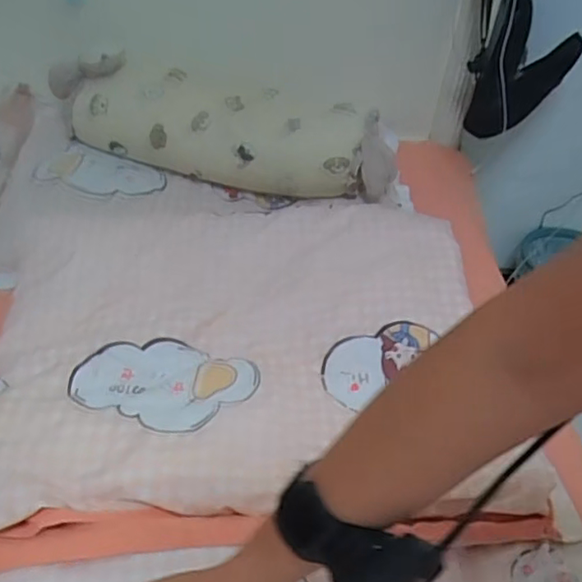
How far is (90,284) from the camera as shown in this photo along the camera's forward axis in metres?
0.81

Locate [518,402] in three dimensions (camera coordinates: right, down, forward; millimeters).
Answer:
(109, 54, 286)

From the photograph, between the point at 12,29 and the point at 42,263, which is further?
the point at 12,29

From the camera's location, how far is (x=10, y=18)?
1.13 metres

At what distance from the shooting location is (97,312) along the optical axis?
2.560 ft

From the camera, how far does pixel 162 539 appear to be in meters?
0.55

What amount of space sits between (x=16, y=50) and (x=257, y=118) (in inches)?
23.49

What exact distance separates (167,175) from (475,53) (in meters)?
0.62

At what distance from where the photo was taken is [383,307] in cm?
78.2

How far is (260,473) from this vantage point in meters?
0.60

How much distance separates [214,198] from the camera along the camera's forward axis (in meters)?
1.03

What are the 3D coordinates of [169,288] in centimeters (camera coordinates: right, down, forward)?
(-16.7, -0.4, 81.0)

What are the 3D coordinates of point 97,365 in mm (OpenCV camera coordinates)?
(-236, 91, 712)

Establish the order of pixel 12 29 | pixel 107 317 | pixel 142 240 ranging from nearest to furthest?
pixel 107 317 → pixel 142 240 → pixel 12 29

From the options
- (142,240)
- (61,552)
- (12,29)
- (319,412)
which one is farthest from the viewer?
(12,29)

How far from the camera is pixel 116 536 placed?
0.55 m

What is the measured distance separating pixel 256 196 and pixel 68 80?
417 millimetres

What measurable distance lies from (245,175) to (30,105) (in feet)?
1.85

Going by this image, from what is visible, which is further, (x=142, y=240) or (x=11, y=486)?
(x=142, y=240)

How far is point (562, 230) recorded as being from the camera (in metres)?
1.50

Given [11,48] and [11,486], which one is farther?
[11,48]

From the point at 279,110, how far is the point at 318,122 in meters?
0.07

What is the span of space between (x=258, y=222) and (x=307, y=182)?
0.15 m
